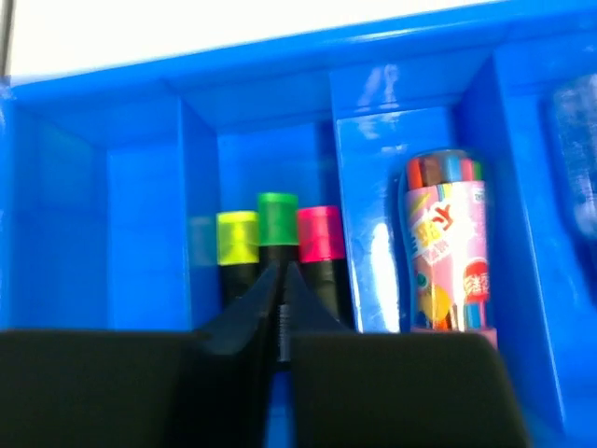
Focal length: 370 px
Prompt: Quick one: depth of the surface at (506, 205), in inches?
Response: 7.2 inches

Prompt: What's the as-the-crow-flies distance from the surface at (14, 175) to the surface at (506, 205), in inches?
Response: 9.8 inches

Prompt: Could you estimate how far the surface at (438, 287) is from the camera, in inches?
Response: 7.3 inches

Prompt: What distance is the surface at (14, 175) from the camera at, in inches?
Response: 7.1 inches

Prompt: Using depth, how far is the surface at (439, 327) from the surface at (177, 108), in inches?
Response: 7.0 inches

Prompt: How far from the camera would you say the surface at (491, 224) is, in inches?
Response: 7.5 inches

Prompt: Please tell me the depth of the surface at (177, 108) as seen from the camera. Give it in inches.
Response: 7.6 inches

